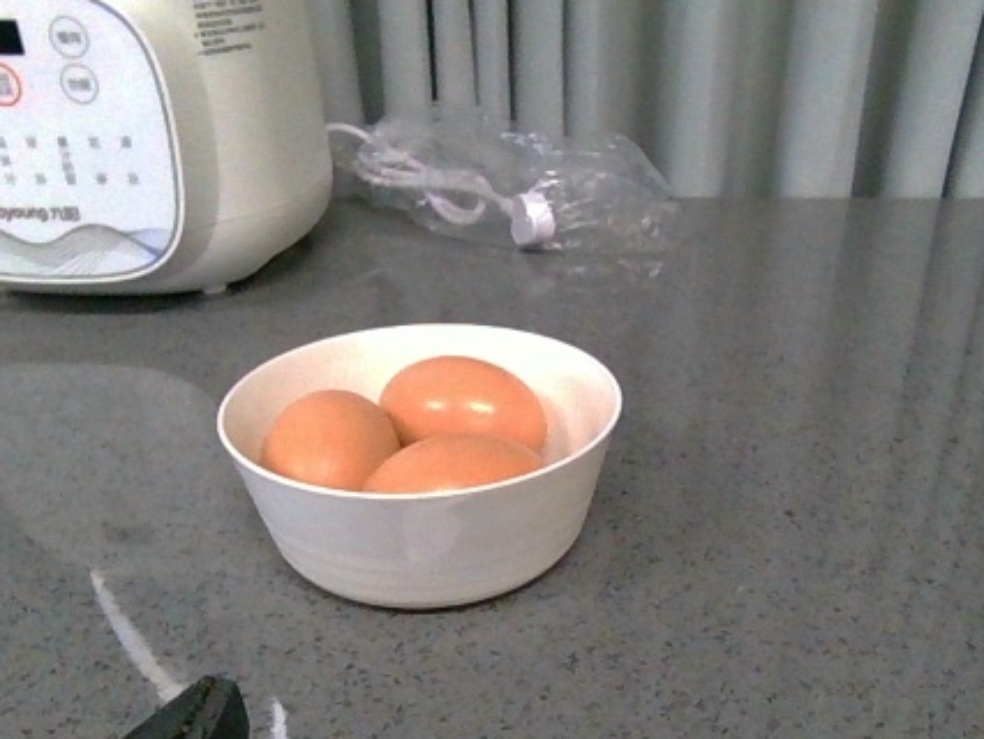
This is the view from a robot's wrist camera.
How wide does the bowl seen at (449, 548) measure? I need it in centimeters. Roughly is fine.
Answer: 10 centimeters
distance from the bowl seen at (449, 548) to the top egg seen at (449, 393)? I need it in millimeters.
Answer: 73 millimeters
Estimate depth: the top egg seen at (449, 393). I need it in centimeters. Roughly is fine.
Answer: 29 centimeters
